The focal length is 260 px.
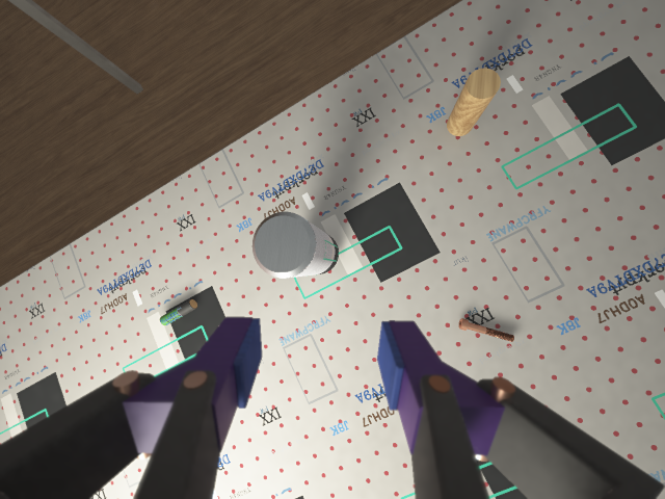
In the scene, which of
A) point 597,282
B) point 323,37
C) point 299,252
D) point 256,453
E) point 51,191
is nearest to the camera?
point 299,252

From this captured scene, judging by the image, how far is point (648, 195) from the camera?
28.1cm

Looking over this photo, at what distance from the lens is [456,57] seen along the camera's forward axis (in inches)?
12.79

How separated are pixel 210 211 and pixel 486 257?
1.180 feet

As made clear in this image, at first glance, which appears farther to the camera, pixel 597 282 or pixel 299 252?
pixel 597 282

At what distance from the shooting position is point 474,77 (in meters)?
0.250

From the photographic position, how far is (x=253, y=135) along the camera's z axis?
0.364m

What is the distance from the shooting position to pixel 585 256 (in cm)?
28.7

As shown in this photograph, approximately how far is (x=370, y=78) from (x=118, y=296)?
18.27 inches

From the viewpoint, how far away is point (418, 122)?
0.327m

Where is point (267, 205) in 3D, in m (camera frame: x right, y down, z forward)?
(-0.087, -0.059, 0.353)

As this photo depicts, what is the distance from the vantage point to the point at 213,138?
139.2 centimetres

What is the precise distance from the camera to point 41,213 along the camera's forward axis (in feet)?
5.086

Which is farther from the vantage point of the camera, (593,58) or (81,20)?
(81,20)

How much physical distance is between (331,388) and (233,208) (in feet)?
0.876

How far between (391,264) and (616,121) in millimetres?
293

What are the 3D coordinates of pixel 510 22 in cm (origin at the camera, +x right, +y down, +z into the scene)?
(21.5, -27.4, 31.7)
